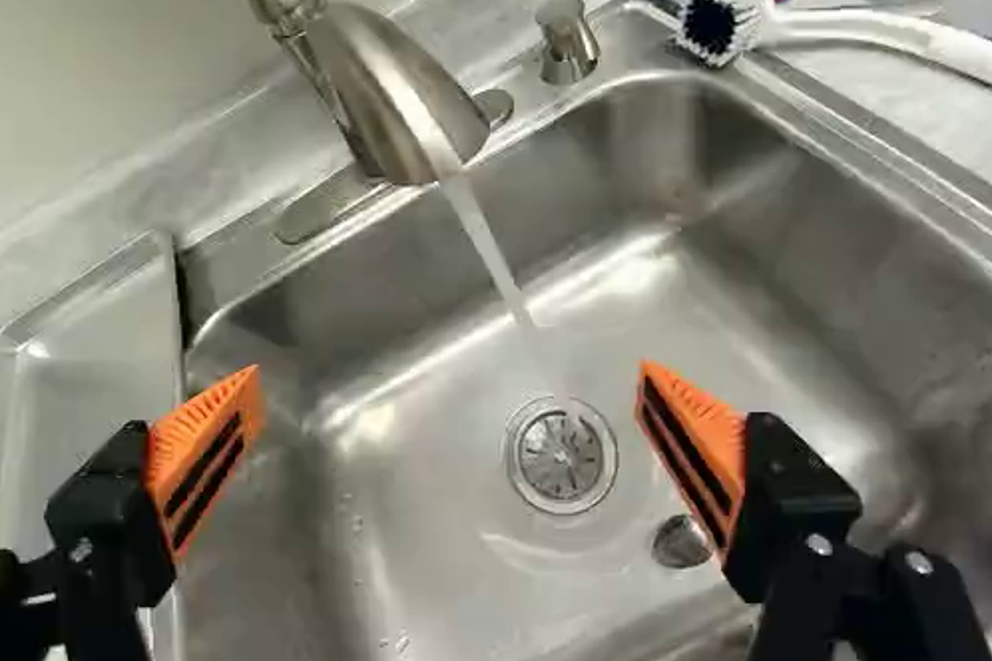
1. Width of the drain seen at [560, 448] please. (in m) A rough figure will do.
0.11 m
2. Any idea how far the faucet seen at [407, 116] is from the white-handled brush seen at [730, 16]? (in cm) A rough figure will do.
31 cm
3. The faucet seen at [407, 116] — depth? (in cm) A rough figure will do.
20 cm
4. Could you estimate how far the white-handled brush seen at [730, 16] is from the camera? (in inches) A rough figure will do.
14 in
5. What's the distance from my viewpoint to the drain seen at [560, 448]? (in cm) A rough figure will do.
49 cm
